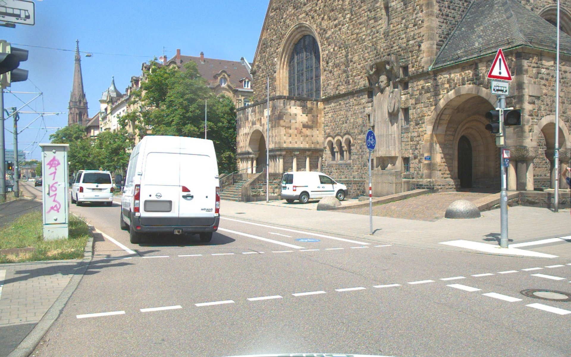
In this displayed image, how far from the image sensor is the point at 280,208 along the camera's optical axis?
25785mm

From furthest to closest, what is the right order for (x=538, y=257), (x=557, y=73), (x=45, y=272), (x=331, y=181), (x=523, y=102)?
(x=331, y=181) > (x=523, y=102) > (x=557, y=73) > (x=538, y=257) > (x=45, y=272)

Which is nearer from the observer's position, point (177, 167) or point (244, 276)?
point (244, 276)

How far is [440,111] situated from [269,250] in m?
17.2

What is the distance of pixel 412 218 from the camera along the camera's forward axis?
18.4m

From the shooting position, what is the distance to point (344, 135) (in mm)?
32532

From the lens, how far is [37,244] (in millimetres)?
10114

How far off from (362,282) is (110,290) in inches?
147

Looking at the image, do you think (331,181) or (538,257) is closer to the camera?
(538,257)

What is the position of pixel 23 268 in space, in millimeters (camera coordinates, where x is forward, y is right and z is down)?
(8081, -4485, 1482)

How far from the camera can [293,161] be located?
33779 mm

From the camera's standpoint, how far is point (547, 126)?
22843 millimetres

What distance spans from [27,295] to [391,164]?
78.9 ft

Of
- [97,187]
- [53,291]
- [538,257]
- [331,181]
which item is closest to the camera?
[53,291]

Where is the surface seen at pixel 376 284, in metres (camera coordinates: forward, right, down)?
(7.41, 1.34, 1.61)

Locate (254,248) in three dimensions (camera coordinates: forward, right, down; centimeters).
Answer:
(1129, -83, 163)

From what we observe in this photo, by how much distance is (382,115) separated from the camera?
1118 inches

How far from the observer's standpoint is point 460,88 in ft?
79.0

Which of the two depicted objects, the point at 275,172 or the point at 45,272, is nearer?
the point at 45,272

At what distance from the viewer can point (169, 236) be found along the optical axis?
37.7 feet

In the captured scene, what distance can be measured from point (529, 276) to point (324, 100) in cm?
2722

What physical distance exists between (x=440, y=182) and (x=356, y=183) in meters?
6.54

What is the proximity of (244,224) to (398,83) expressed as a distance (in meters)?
14.3
